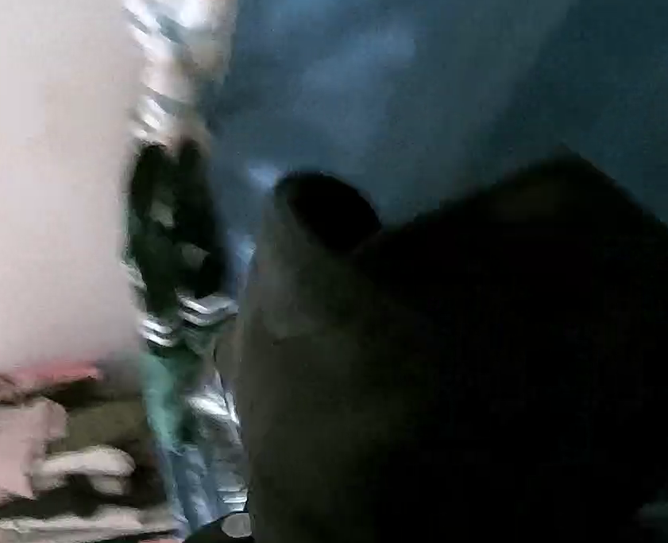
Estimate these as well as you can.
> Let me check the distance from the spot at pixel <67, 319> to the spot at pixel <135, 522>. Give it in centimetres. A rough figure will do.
87 centimetres.
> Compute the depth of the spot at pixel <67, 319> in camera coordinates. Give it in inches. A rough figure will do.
56 inches.
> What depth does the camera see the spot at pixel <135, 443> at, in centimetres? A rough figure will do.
186 centimetres.
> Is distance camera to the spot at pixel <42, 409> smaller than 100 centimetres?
No.
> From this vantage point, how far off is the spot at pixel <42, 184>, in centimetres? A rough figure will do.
103 centimetres.
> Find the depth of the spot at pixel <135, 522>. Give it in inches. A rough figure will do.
65 inches.
